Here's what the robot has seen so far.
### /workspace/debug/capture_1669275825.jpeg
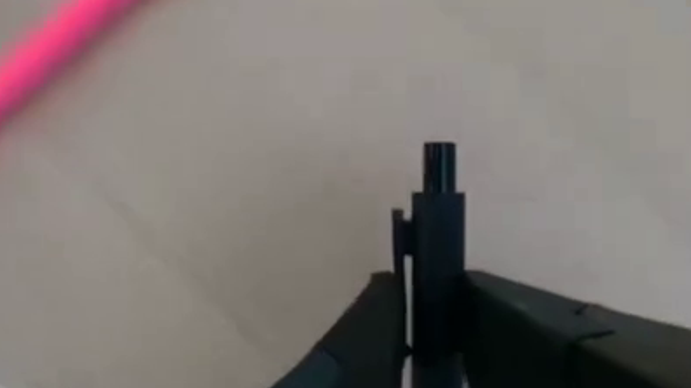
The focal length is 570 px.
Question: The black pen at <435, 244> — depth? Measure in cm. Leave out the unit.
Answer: 10.0

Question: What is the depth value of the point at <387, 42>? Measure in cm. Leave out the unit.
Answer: 15.0

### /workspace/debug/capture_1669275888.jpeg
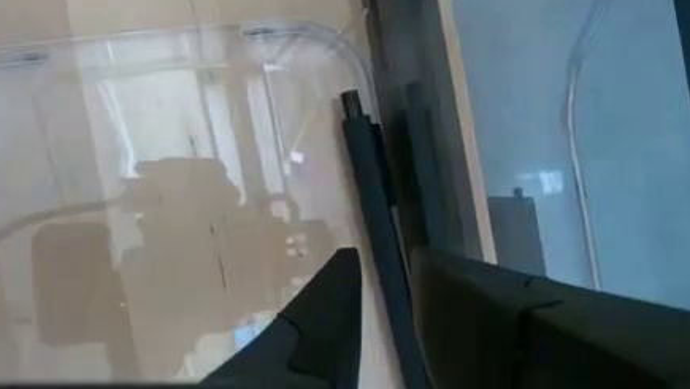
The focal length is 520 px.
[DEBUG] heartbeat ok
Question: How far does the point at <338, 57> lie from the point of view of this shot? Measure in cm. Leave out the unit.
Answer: 19.0

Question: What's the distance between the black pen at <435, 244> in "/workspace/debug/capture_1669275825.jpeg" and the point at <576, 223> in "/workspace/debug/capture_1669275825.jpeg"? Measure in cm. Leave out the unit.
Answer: 6.7

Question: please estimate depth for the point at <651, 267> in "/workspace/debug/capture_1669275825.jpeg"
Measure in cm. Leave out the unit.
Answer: 14.9

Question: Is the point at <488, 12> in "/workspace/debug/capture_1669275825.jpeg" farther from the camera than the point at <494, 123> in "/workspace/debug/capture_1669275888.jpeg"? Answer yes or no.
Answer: No.

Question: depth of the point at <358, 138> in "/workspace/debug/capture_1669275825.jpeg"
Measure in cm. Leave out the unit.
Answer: 14.9

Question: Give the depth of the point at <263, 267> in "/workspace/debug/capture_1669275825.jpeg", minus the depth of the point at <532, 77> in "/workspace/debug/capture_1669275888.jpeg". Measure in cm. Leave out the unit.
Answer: -7.1

